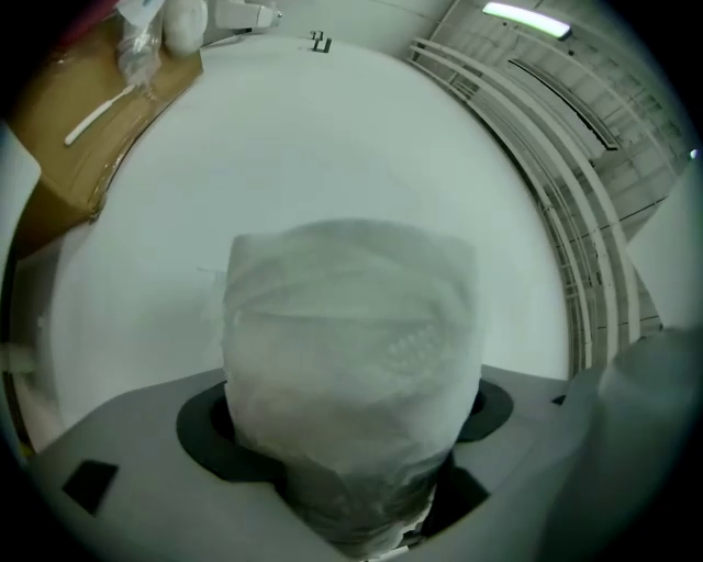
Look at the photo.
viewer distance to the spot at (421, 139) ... 36.7cm
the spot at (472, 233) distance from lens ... 29.9cm
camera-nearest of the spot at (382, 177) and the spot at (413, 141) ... the spot at (382, 177)
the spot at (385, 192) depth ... 24.8cm
